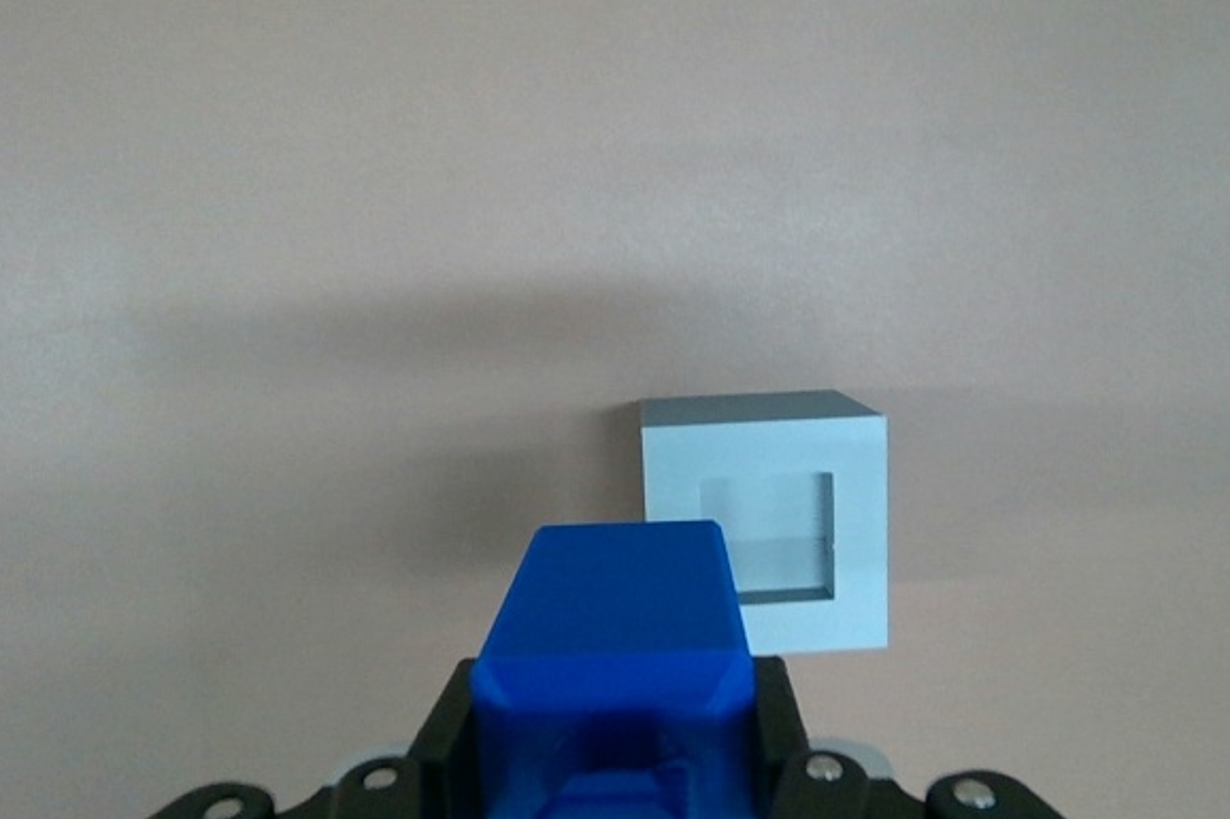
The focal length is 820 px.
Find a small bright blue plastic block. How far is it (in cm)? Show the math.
Position in the image: (616, 671)
Opposite edges: (476, 719), (753, 710)
Apparent span = √((753 - 476)² + (719 - 710)²) = 277 px
Real span ≈ 4.4 cm
Distance = focal length · real span / apparent span = 820 · 4.4 / 277 = 13.0 cm
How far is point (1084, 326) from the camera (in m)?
0.38
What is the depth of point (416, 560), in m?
0.38
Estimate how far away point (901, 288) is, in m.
0.38
